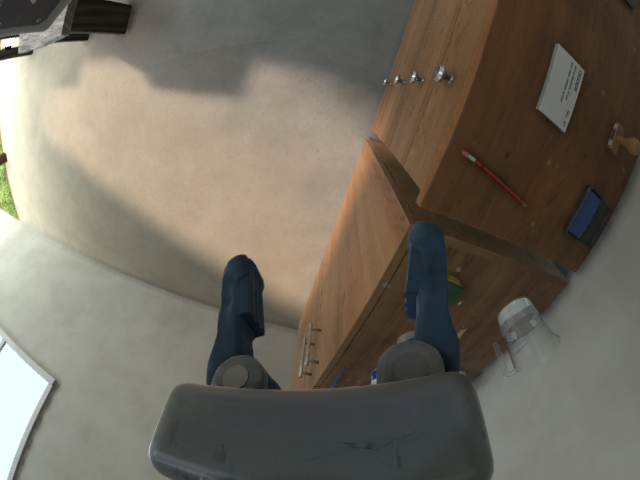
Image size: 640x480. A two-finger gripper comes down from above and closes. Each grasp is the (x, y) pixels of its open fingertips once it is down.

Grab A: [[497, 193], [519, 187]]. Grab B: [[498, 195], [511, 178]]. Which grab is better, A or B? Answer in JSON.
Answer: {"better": "B", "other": "slips"}

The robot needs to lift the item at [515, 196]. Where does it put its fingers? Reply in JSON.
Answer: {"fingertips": [[498, 195], [510, 177]]}

